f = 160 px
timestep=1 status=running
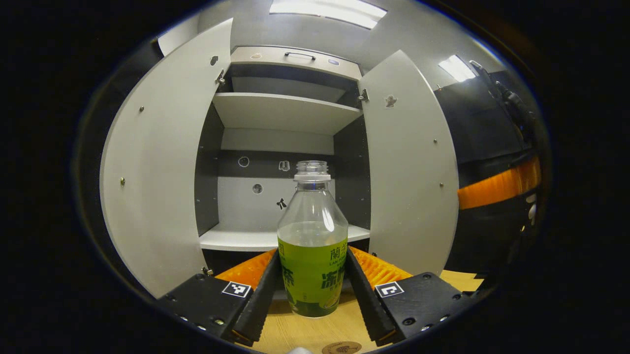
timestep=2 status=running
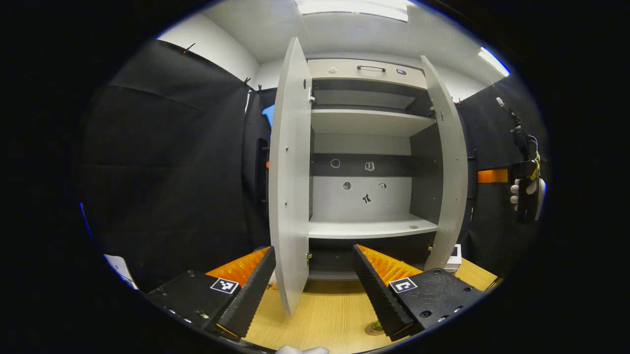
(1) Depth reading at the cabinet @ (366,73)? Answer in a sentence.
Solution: The cabinet @ (366,73) has a depth from the camera of 0.425 m.
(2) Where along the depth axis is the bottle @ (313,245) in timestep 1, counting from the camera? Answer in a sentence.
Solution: From where the picture was taken, the bottle @ (313,245) in timestep 1 is about 0.098 m away.
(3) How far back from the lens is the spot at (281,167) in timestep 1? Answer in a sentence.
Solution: Measured from the camera, the spot at (281,167) in timestep 1 is 0.598 m away.
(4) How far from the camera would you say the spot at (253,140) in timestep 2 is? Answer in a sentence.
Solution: The image puts the spot at (253,140) in timestep 2 at a depth of 1.021 m.
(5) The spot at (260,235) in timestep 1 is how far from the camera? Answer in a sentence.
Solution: Relative to the camera, the spot at (260,235) in timestep 1 sits at a depth of 0.409 m.
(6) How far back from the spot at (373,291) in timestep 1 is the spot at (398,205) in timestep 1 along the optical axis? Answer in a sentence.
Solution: The depth of the spot at (398,205) in timestep 1 exceeds that of the spot at (373,291) in timestep 1 by 0.256 m.
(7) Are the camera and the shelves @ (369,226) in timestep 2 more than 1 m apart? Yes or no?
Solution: no
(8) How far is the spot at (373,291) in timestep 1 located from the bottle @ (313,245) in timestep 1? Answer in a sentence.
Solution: The straight-line distance between the spot at (373,291) in timestep 1 and the bottle @ (313,245) in timestep 1 is 0.054 m.
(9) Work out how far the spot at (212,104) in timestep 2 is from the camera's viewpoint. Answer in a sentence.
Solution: As far as I can tell, the spot at (212,104) in timestep 2 is 0.681 m from the camera.
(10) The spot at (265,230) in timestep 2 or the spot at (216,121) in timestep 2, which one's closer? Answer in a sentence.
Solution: Between the spot at (216,121) in timestep 2 and the spot at (265,230) in timestep 2, the one that comes first in depth is the spot at (216,121) in timestep 2.
